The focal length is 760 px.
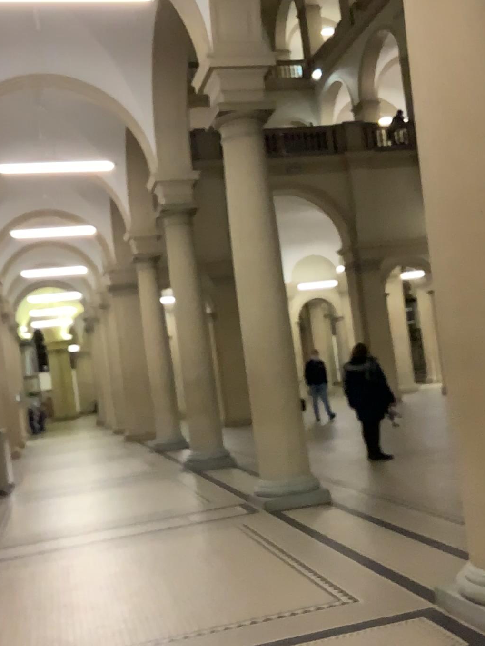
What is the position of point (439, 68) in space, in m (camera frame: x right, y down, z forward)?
(1.01, -1.31, 3.98)

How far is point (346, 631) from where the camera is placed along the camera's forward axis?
3.92 m

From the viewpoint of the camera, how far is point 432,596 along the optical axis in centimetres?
430

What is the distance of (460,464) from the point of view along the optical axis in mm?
3932

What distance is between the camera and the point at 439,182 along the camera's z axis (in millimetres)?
3985

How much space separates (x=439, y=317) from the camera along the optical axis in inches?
155

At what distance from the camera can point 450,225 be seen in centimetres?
394

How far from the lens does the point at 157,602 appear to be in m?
4.80

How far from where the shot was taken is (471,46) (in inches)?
156

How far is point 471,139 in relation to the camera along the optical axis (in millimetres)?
3906
